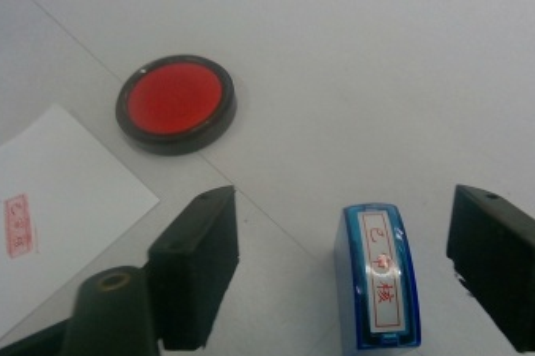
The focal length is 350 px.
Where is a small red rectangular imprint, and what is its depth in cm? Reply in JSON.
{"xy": [16, 206], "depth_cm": 18.3}
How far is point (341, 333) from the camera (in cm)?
14.9
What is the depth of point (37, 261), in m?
0.168
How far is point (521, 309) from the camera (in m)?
0.072
